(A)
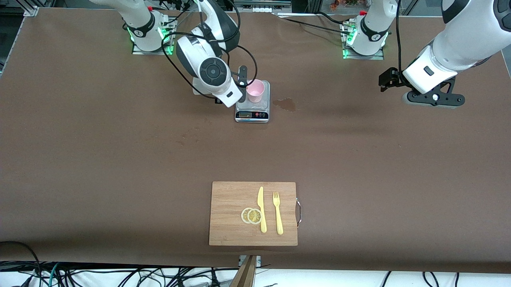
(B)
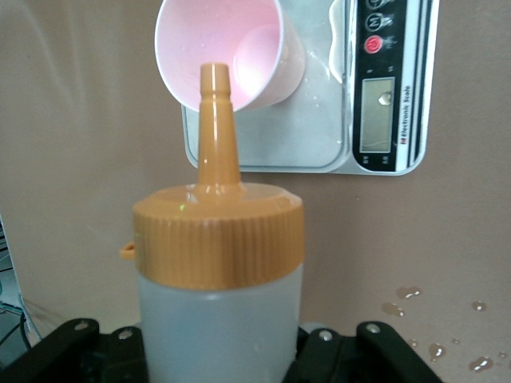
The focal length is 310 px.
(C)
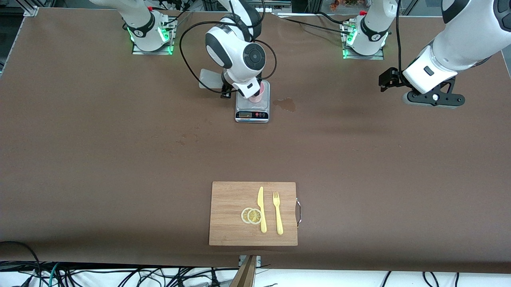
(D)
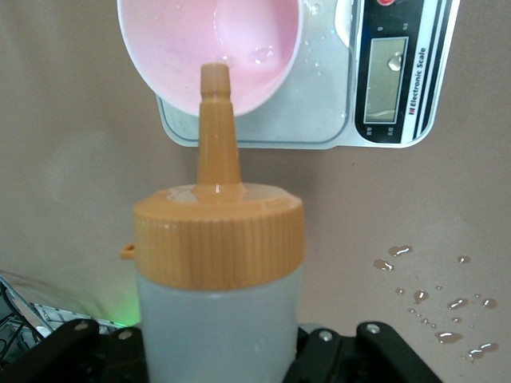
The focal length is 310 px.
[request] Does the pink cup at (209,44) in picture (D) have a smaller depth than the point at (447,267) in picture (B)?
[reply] Yes.
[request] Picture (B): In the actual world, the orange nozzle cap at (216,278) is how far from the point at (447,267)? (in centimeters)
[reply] 25.1 cm.
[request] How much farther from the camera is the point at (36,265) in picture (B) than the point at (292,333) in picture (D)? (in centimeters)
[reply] 40.7 cm.
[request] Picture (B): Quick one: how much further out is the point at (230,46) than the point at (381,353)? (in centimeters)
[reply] 13.6 cm.
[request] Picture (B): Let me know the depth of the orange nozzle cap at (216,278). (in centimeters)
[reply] 7.6 cm.
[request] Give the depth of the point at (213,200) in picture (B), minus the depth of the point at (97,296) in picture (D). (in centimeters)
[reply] -39.4 cm.
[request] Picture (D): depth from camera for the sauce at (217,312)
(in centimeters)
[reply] 7.5 cm.
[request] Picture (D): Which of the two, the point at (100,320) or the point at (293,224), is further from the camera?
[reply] The point at (100,320).
